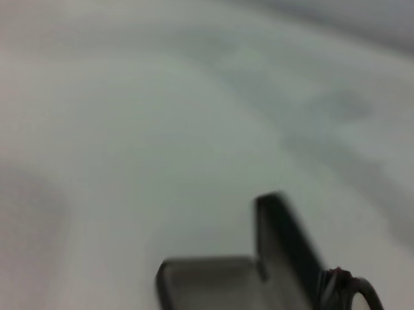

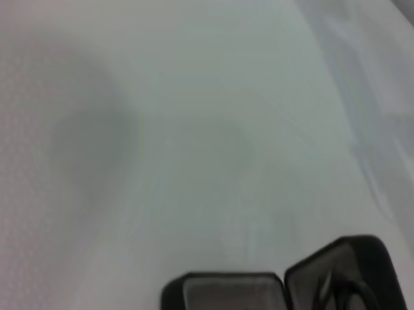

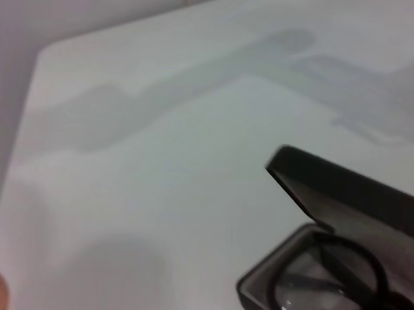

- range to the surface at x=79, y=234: 0.349 m.
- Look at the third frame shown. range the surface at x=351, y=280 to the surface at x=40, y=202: 0.226 m.
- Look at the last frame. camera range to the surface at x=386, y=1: 0.543 m.
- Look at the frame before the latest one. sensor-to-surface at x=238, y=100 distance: 0.295 m.
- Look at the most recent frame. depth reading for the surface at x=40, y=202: 0.384 m.
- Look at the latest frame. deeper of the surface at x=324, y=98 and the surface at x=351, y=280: The surface at x=324, y=98.
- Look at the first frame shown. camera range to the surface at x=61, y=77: 0.390 m.
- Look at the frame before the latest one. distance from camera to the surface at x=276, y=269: 0.262 m.
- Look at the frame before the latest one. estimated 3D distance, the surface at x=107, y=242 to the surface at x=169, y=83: 0.093 m.
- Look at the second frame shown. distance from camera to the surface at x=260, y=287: 0.241 m.
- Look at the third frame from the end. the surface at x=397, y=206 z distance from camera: 0.430 m.
